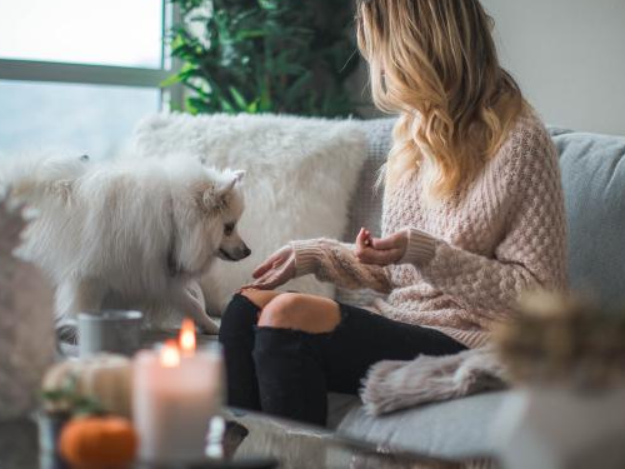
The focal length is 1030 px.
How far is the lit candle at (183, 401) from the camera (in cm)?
110.0
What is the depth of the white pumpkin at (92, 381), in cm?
127.6
